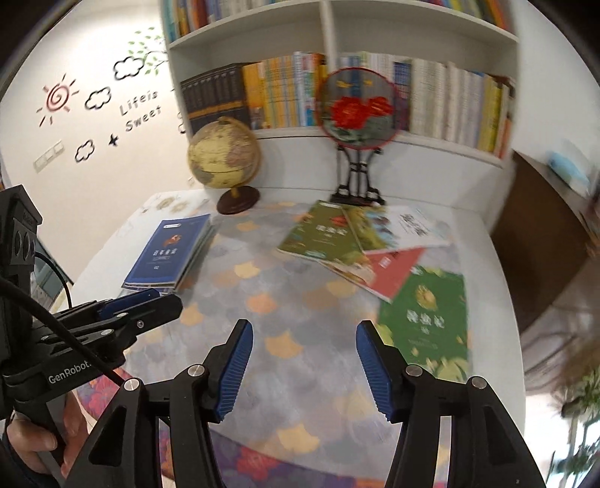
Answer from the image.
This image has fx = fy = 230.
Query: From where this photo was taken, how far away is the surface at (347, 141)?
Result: Roughly 485 millimeters.
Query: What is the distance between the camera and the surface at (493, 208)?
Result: Roughly 511 millimeters from the viewpoint.
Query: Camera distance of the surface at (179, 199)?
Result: It's 763 millimeters away.
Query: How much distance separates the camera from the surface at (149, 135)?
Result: Depth: 1361 millimeters.
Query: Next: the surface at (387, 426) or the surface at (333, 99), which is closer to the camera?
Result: Going with the surface at (387, 426).
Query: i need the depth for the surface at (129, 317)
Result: Roughly 108 millimeters.
